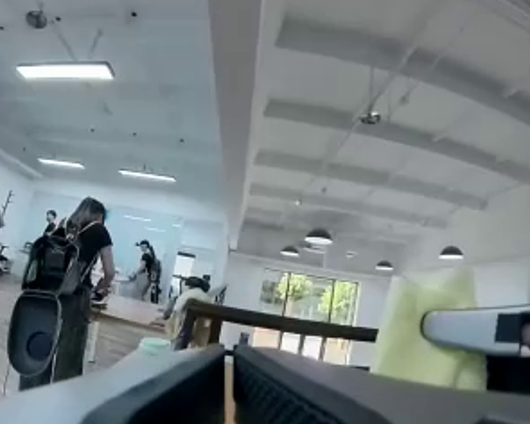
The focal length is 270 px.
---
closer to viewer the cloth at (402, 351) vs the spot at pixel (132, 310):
the cloth at (402, 351)
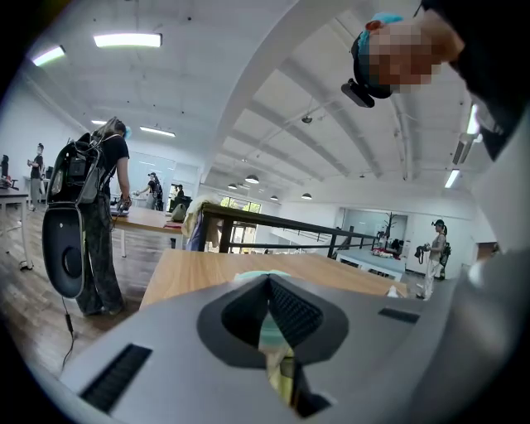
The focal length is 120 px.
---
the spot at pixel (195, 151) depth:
3.93 m
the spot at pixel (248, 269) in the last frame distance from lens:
0.54 m
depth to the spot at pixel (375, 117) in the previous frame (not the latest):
2.42 m
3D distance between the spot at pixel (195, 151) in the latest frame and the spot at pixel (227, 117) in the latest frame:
3.48 m
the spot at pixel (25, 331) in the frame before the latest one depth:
1.02 m
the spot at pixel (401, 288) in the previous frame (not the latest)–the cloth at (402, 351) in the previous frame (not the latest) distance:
0.05 m
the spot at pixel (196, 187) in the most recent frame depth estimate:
4.55 m
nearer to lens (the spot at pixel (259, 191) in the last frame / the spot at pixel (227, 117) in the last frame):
the spot at pixel (227, 117) in the last frame
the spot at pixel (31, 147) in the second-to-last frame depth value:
4.31 m
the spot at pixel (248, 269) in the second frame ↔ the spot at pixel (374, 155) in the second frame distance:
4.78 m
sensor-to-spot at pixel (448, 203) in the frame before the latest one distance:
5.45 m
